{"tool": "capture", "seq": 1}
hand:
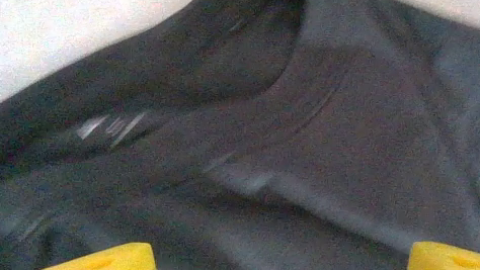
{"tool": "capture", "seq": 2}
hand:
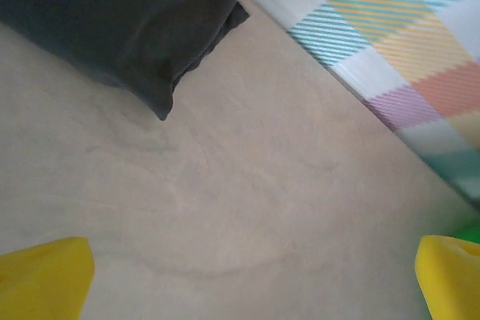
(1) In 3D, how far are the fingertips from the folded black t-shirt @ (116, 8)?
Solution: It measures 286 mm.
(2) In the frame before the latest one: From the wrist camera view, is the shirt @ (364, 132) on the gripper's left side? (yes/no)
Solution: no
